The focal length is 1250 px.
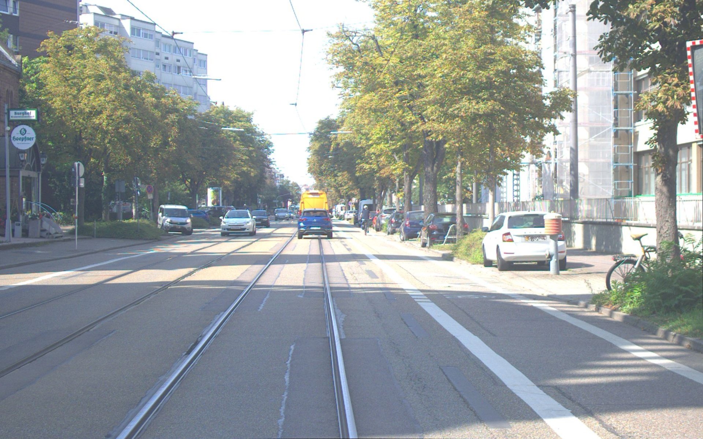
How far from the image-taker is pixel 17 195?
175 ft

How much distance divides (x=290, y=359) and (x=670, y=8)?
7.90 metres

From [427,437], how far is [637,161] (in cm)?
6368

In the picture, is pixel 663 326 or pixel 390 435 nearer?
pixel 390 435

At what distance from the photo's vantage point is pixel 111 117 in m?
61.1

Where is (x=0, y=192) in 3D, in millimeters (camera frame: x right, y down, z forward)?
(-15506, -1019, 55873)

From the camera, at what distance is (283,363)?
40.0ft

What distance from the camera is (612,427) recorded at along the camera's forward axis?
872 centimetres

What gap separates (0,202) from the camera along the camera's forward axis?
2198 inches

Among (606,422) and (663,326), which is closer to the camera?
(606,422)

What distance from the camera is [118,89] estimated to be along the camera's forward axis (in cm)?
6216

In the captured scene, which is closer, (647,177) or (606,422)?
(606,422)

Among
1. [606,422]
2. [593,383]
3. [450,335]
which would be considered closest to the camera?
[606,422]

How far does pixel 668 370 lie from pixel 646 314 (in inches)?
192

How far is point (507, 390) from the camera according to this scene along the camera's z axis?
10503mm

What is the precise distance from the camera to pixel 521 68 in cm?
3579

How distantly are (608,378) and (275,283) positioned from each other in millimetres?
13499

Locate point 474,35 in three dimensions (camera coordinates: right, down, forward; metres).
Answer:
(4.44, -6.32, 44.41)

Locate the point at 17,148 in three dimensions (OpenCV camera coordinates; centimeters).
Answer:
(-1408, -281, 5320)

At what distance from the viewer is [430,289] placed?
75.2 feet

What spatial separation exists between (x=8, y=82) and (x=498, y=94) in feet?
93.5

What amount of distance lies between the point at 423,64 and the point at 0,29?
20766 mm

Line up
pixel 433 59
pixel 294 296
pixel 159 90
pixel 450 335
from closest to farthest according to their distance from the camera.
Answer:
pixel 450 335
pixel 294 296
pixel 433 59
pixel 159 90
